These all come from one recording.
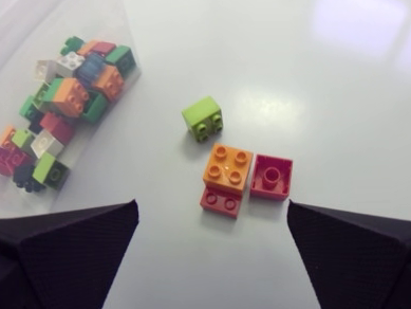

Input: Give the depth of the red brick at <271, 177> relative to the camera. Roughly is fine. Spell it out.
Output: one hundred ninety-eight millimetres
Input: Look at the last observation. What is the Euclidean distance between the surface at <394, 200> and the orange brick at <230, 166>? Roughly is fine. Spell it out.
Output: one hundred seventy-four millimetres
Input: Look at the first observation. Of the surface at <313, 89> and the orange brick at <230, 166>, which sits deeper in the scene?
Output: the surface at <313, 89>
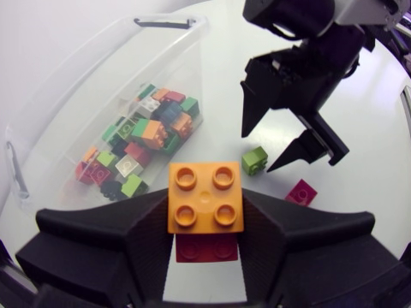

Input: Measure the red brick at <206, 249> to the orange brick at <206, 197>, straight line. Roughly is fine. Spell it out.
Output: twenty-eight millimetres
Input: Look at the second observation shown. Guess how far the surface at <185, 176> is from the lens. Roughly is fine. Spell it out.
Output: ninety-five millimetres
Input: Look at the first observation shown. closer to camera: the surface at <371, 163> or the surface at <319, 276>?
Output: the surface at <319, 276>
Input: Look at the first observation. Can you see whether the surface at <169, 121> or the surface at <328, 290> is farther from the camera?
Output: the surface at <169, 121>
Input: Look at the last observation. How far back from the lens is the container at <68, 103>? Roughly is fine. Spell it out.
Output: two hundred forty-two millimetres
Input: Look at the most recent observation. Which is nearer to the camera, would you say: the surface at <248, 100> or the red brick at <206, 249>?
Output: the red brick at <206, 249>
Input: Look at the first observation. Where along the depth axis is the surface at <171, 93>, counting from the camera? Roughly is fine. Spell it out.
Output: two hundred sixty-six millimetres
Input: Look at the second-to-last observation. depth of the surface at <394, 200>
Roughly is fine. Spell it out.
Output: one hundred eighty-one millimetres
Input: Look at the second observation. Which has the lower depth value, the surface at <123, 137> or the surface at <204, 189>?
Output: the surface at <204, 189>
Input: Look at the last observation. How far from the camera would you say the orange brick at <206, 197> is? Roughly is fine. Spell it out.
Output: ninety millimetres
